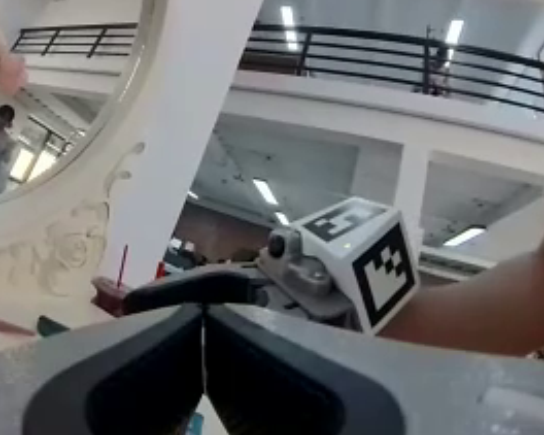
sensor-to-pixel x=126, y=351 distance (m) ... 0.073
depth at pixel x=213, y=91 (m) ... 0.823
pixel x=151, y=83 observed depth (m) ... 0.486
distance camera to pixel x=390, y=126 (m) ... 2.685
3D dist pixel x=151, y=83 to pixel x=266, y=357 (m) ... 0.530
farther one between pixel x=266, y=357 and pixel x=246, y=217 ... pixel x=246, y=217
pixel x=205, y=79 → pixel x=126, y=351 length (m) ... 0.782
